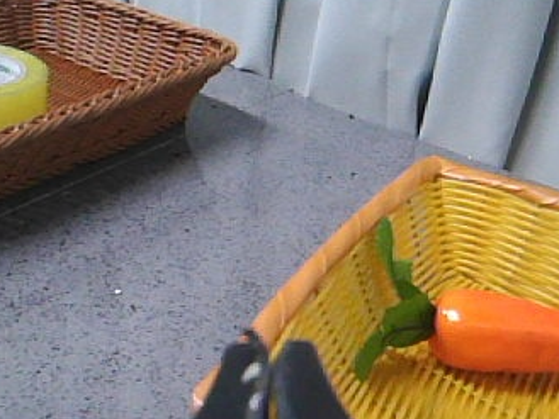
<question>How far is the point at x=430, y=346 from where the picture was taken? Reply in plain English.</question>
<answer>From the viewpoint of this photo, the point at x=430, y=346 is 0.43m away.</answer>
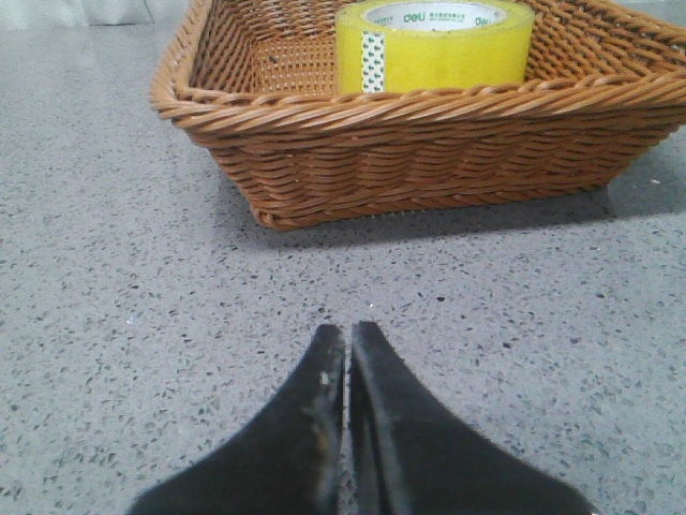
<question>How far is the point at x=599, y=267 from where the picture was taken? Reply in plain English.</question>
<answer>From the viewpoint of this photo, the point at x=599, y=267 is 0.21m away.</answer>
